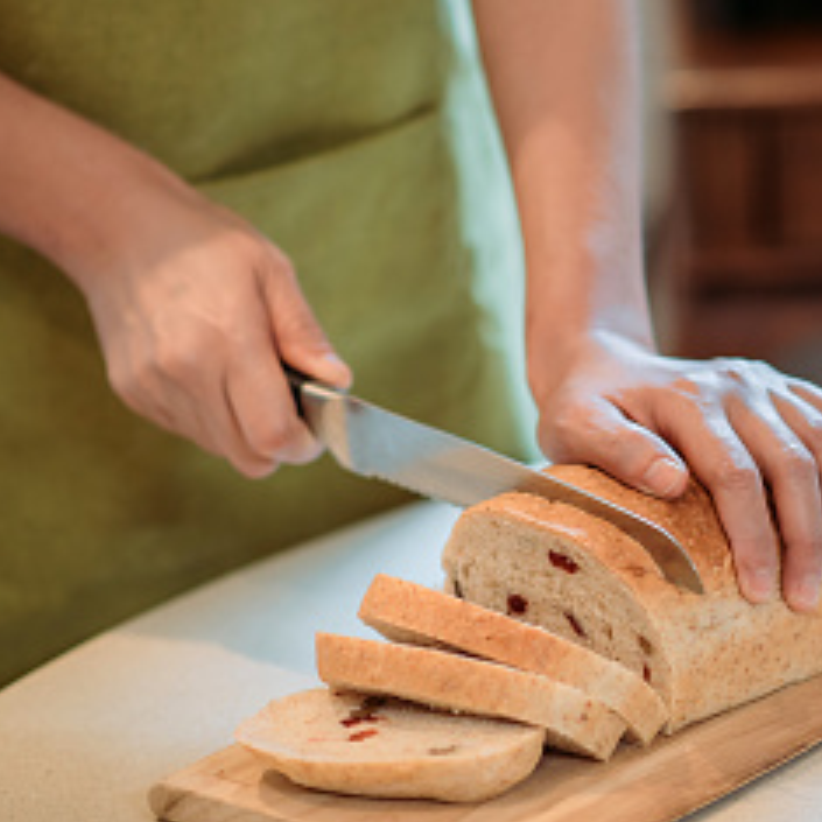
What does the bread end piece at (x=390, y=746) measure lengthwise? About 10.3 centimetres.
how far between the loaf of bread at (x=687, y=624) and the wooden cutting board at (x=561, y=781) About 7.7 centimetres.
